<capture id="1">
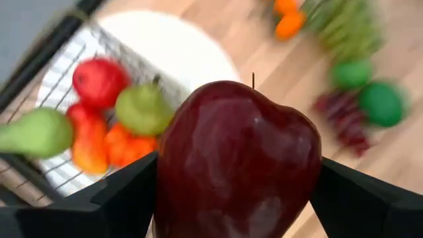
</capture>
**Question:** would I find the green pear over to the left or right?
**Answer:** left

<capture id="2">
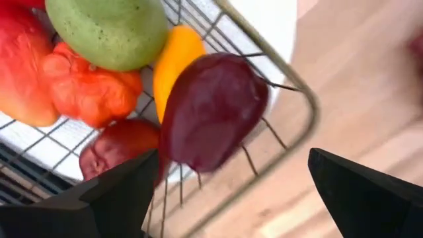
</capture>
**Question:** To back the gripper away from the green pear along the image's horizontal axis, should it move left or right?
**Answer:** right

